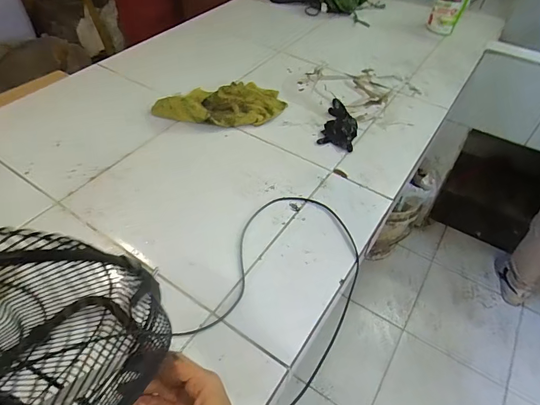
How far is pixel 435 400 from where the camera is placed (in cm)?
137.2

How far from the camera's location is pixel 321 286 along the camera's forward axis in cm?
61.0

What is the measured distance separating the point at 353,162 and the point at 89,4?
240.1 centimetres

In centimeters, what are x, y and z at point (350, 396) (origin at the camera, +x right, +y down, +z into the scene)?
(30.4, 73.0, 135.0)

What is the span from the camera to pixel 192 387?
356 mm

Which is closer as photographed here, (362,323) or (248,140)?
(248,140)

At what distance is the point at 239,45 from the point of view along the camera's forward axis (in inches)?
49.05

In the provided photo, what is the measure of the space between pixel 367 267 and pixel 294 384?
1.311 meters

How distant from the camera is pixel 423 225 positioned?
190.7 cm

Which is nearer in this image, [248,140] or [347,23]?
[248,140]

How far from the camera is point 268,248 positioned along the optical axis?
65.1cm

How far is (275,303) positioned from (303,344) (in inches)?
3.12

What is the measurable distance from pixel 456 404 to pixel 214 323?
1286 millimetres

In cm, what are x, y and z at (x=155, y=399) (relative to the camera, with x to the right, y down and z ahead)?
(-12.3, 21.1, 38.4)

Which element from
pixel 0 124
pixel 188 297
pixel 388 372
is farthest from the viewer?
pixel 388 372

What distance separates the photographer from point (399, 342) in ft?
4.946

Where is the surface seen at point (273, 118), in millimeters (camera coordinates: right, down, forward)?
(8, -216, 921)

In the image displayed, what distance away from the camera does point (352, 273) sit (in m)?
0.622

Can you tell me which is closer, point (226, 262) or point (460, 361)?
point (226, 262)

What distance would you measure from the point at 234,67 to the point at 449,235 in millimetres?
1502

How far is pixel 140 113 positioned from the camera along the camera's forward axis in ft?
3.105

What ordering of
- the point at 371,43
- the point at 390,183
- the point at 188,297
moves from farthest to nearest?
the point at 371,43
the point at 390,183
the point at 188,297

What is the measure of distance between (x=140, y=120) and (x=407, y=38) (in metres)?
1.021
